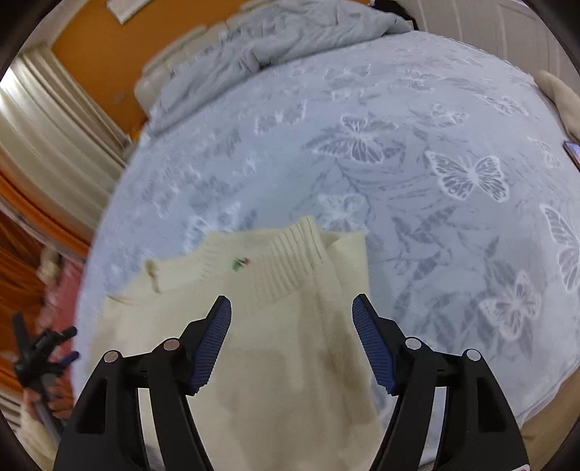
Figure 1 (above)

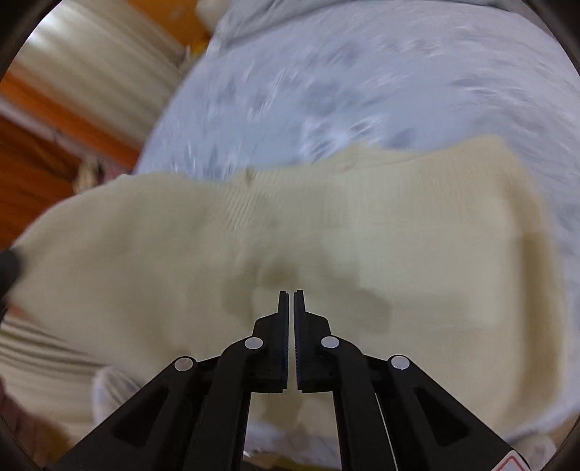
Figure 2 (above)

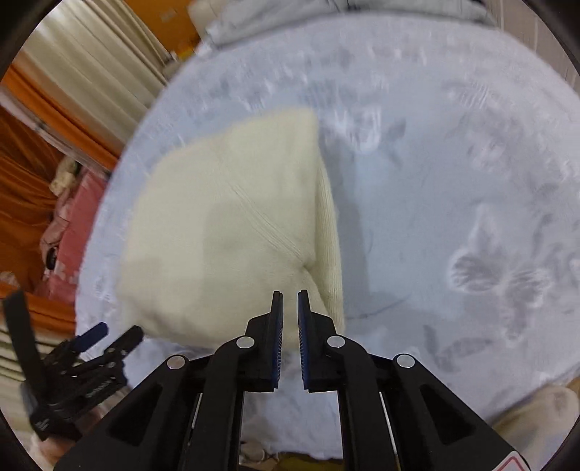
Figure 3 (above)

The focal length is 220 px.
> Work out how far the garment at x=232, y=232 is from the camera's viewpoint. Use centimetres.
17.9 centimeters
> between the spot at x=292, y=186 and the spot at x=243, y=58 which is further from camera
The spot at x=243, y=58
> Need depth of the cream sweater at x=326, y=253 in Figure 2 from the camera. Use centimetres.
19.7 centimeters
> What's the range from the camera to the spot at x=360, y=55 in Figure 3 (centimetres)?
33.6 centimeters
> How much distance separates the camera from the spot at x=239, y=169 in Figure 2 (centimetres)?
29.5 centimeters
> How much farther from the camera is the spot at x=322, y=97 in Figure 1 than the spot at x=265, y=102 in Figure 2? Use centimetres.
8.8 centimeters
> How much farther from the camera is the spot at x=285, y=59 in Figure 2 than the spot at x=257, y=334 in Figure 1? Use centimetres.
16.5 centimeters
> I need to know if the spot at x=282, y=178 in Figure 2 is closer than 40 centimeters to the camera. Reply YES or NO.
YES
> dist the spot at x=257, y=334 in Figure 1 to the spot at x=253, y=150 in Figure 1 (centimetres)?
33.2 centimeters
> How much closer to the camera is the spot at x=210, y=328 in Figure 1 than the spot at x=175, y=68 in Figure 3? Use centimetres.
116.6 centimeters
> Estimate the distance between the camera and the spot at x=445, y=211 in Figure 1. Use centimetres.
19.7 centimeters
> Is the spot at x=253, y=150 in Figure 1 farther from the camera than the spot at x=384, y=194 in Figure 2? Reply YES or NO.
YES
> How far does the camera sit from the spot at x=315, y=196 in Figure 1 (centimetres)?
27.7 centimeters
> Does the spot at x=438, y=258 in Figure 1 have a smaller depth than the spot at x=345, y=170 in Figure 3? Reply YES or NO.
YES
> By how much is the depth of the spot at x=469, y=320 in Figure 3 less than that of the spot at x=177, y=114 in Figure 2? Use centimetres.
38.2 centimeters
